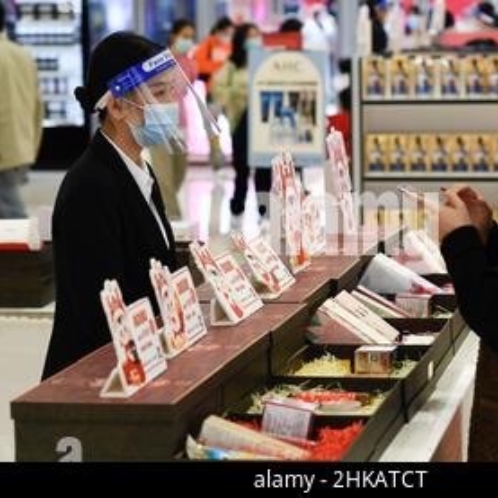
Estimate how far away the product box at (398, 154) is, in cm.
1125.0
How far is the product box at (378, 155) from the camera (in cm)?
1127.3
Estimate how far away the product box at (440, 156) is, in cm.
1122.7
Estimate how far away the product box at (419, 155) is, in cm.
1124.2
